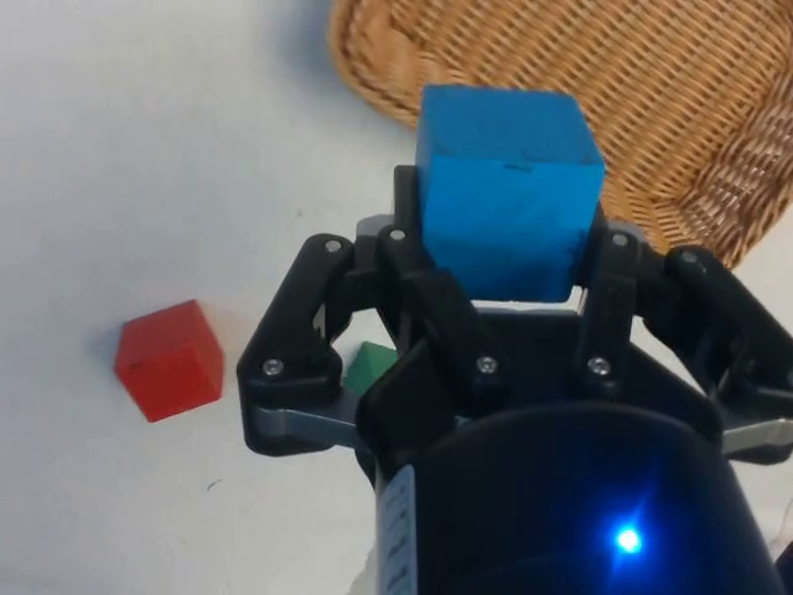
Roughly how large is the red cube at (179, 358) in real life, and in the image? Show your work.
Physical size ≈ 6.9 cm
Edges: (119, 378), (219, 345)
Size in the image = √((219 − 119)² + (378 − 345)²) = 105 px
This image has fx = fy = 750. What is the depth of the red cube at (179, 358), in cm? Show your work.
Distance = focal length × physical size / size in the image = 750 × 6.9 / 105 = 49.3 cm
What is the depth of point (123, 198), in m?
0.450
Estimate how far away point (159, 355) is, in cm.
45.9
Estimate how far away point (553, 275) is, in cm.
19.4
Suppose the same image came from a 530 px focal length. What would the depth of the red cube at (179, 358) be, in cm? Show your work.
Distance = focal length × physical size / size in the image = 530 × 6.9 / 105 = 34.8 cm
